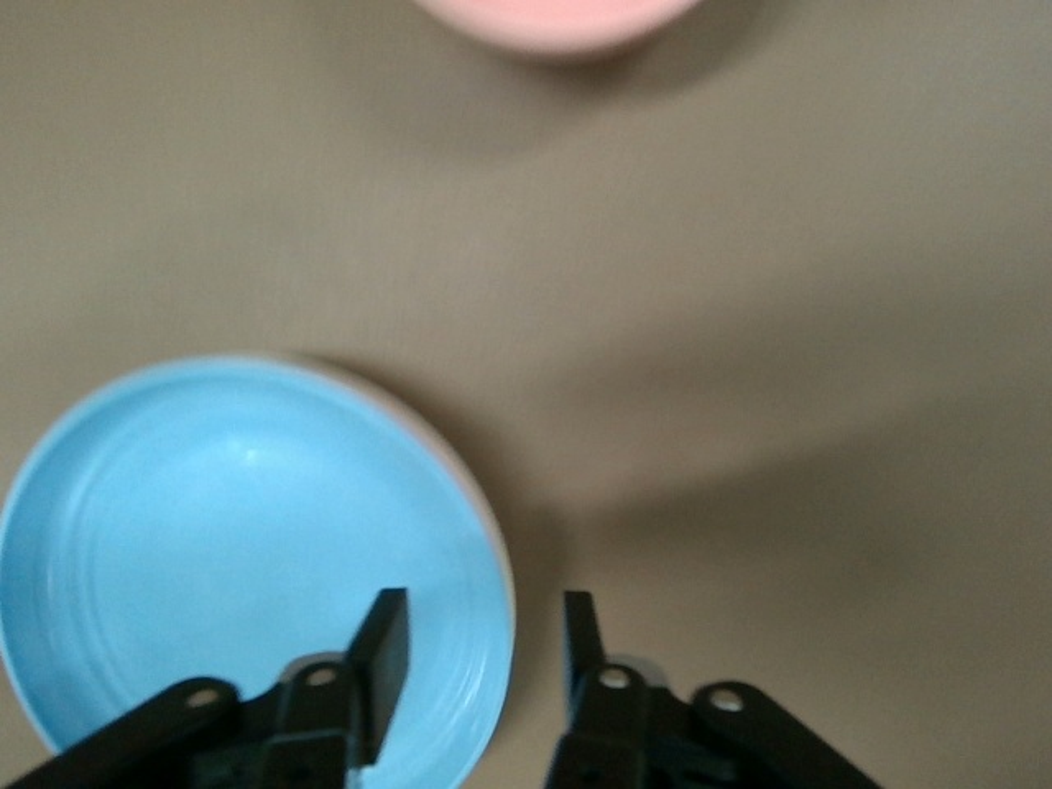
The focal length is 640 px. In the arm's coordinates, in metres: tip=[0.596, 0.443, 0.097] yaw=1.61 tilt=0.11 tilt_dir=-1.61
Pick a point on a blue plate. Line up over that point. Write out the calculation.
Blue plate: at (209, 521)
Where the gripper would land: (528, 515)
Error right in the image ≈ -0.129 m
Error up in the image ≈ 0.001 m
Image right, in the arm's axes = (cos(yaw), sin(yaw)) = (cos(1.61), sin(1.61)) = (-0.039, 0.999)
Image up, in the arm's axes = (-sin(yaw), cos(yaw)) = (-0.999, -0.039)
Move = error right * image right + error up * image up = -0.129 * (-0.039, 0.999) + 0.001 * (-0.999, -0.039) = (0.004, -0.129) m
Goal = tip + move = (0.596, 0.443) + (0.004, -0.129) = (0.600, 0.314) m
Length of the move = sqrt(0.004^2 + (-0.129)^2) = 0.129 m
Lined up before the move (within 0.02 m)? 0.129 >= 0.02, so no
